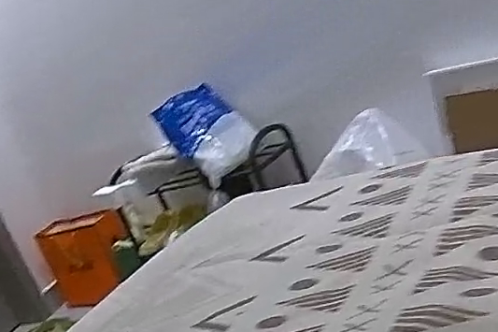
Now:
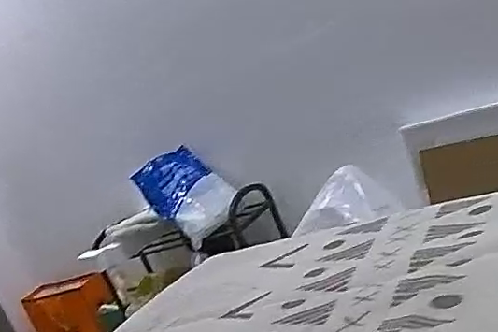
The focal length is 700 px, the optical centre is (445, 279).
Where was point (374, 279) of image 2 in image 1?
[415, 226]
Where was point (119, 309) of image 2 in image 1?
[133, 246]
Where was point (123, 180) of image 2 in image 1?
[144, 116]
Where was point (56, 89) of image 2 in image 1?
[77, 24]
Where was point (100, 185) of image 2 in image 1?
[120, 121]
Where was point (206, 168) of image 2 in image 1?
[226, 106]
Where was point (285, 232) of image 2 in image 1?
[305, 174]
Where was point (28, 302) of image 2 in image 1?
[41, 238]
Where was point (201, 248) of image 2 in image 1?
[219, 187]
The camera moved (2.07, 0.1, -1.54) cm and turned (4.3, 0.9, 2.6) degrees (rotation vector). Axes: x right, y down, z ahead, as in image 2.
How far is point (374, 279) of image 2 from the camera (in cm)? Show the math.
Same point in image 1: (415, 226)
Lens distortion: small
Without the rotation = (415, 226) rotated by (-4.3, -0.9, -2.6) degrees = (403, 280)
Disparity in x = 403 - 374 = 29 px
Pixels from centre = 403 - 445 = -42 px
Depth = (focal length · move right - pixels from centre · move ahead) / disparity = (700 · 2.07 - (-42) · (-1.54)) / 29 = (1449 - 64.68) / 29 = 1384.32 / 29 = 47.7 cm
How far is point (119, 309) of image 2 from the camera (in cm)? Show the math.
Same point in image 1: (133, 246)
Lens distortion: too large to triangulate
Depth ≈ 215.3 cm
